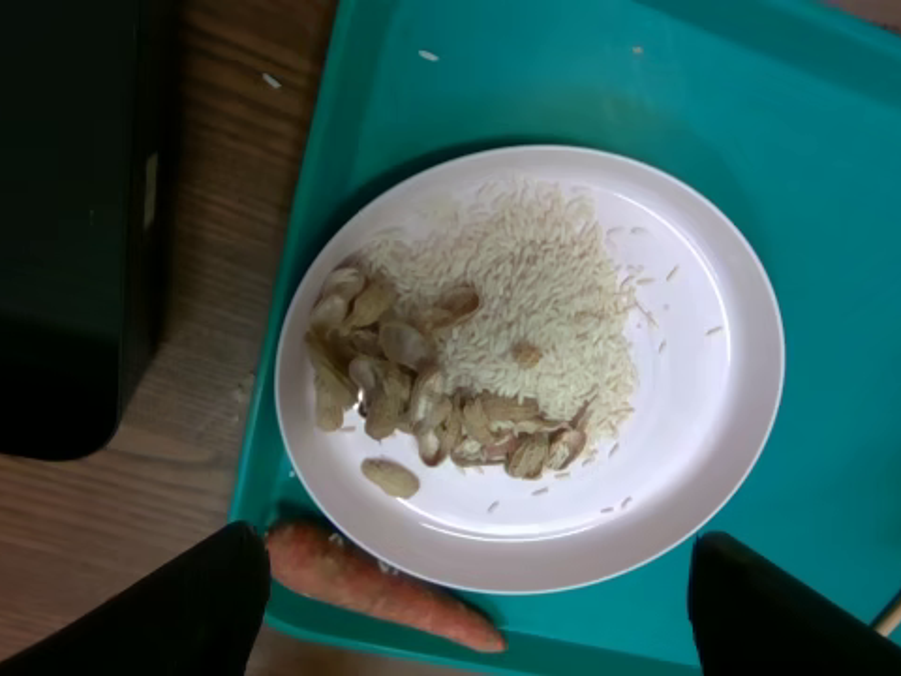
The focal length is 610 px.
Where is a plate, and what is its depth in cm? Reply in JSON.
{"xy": [564, 537], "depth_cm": 27.1}
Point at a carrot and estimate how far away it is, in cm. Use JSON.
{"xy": [321, 566], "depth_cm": 25.8}
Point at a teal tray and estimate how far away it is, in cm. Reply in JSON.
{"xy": [885, 166], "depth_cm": 21.6}
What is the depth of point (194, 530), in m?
0.27
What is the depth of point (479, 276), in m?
0.21
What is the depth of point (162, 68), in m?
0.18
